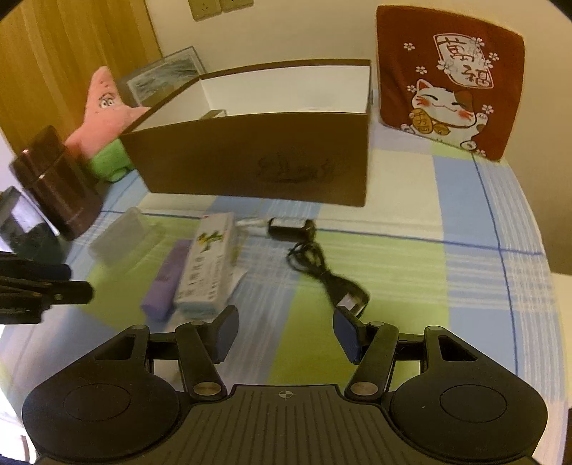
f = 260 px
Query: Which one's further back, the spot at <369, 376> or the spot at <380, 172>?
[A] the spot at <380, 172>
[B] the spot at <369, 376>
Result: [A]
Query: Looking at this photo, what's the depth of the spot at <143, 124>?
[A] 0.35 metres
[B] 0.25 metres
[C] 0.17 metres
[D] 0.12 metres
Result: [A]
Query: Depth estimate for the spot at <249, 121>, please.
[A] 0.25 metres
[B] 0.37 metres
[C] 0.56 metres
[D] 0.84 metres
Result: [A]
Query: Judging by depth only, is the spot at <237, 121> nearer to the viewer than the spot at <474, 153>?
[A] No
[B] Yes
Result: [B]
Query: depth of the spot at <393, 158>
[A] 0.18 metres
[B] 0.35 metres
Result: [B]
